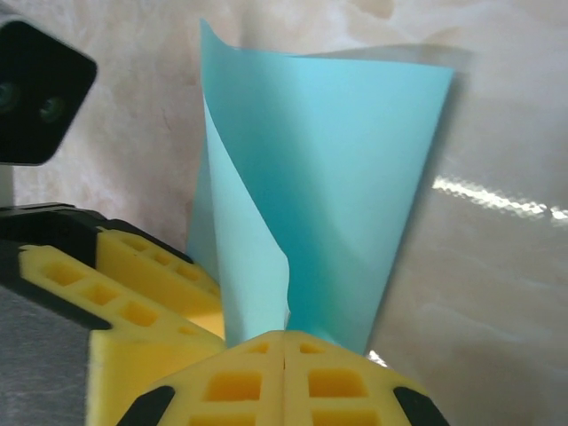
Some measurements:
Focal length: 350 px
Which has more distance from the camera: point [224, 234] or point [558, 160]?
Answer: Point [224, 234]
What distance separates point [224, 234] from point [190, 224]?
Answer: 40 mm
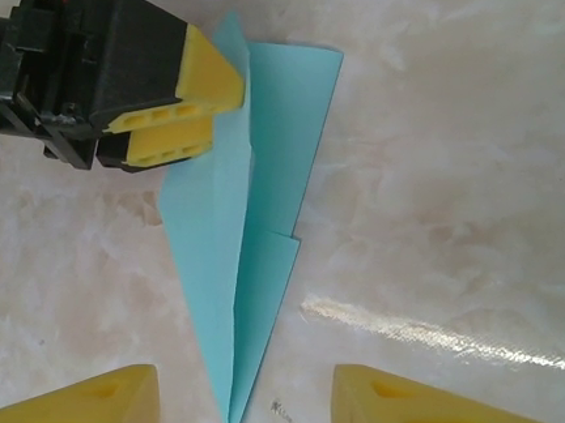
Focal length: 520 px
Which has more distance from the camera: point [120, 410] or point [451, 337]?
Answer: Point [451, 337]
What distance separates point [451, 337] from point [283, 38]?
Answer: 172 mm
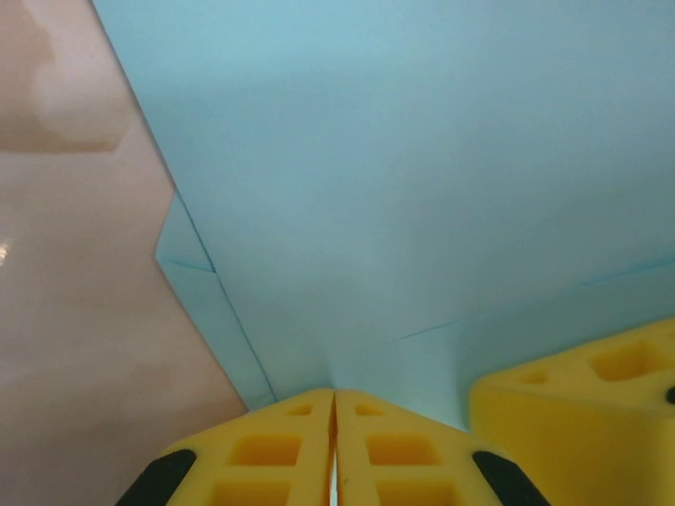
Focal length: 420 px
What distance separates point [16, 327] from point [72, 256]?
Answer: 14 mm
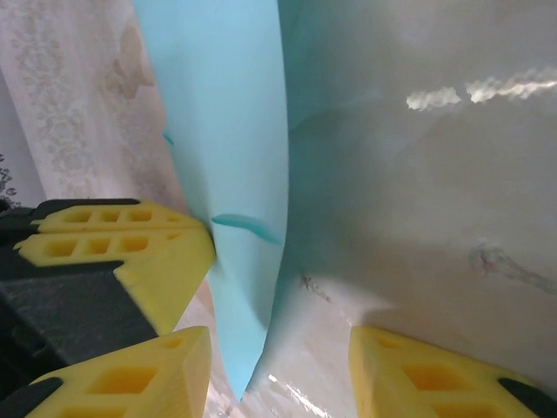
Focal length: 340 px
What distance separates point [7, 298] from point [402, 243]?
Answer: 104 mm
